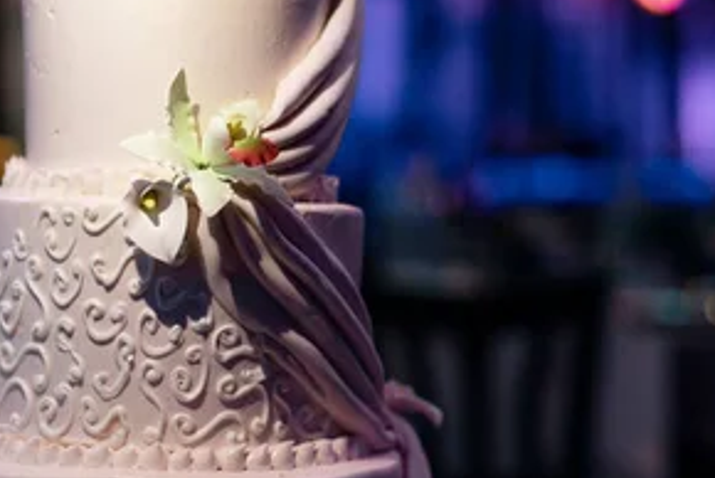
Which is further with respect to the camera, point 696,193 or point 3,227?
point 696,193

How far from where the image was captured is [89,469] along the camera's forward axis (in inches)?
78.2

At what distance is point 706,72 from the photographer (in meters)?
13.7

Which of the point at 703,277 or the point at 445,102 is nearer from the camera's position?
the point at 703,277

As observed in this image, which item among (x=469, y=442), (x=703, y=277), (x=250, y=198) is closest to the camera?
(x=250, y=198)

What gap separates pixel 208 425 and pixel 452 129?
11312mm

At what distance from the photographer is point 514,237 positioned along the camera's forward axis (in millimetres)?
6906

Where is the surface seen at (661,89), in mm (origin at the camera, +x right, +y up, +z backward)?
(2121, 1040, -13730)

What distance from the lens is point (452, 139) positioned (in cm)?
1327

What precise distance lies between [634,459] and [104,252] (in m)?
3.05

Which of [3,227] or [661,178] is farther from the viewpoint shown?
[661,178]

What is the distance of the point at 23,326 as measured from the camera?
6.81 feet

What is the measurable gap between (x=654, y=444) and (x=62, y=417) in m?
3.04

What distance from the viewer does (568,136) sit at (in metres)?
11.9

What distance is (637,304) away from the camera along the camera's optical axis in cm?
550

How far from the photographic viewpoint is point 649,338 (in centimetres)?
495

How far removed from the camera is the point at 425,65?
1320 cm

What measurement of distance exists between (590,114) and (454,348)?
867cm

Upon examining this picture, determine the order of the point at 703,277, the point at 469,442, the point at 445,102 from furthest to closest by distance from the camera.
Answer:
1. the point at 445,102
2. the point at 703,277
3. the point at 469,442

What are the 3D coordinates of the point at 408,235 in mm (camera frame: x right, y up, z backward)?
(187, 14, -7310)

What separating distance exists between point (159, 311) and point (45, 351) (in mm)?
138

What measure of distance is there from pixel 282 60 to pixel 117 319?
33 cm

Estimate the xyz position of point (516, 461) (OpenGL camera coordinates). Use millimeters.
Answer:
(388, -544, -4796)
